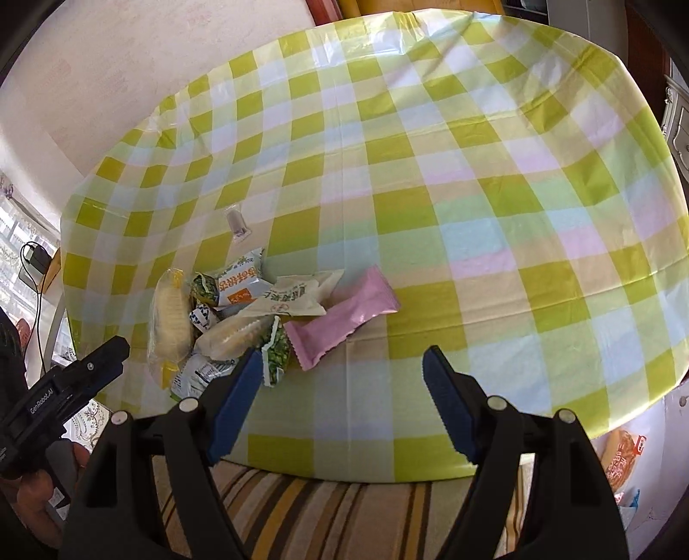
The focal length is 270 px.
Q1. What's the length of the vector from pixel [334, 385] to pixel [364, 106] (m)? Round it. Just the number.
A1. 0.39

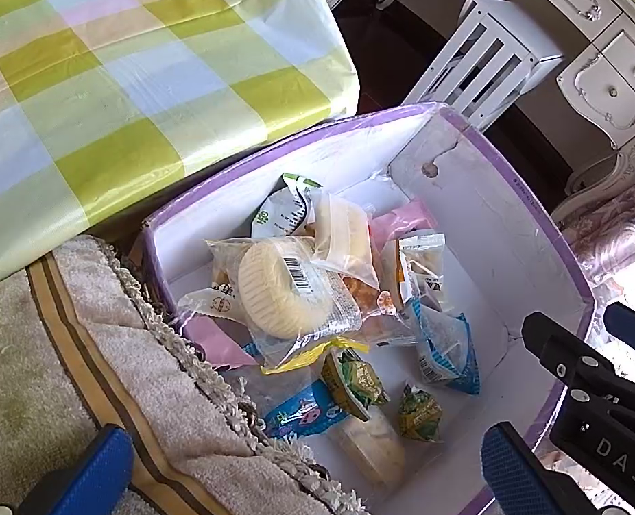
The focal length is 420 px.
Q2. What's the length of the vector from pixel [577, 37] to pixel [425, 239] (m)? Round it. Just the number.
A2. 1.15

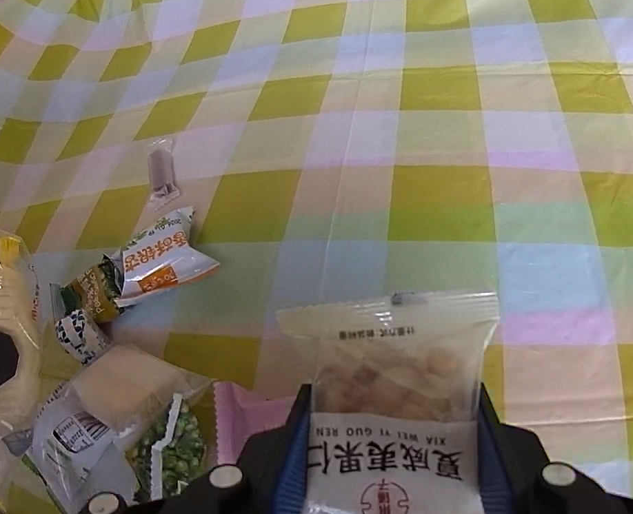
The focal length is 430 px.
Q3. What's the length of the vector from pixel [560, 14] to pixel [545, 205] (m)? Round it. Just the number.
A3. 0.21

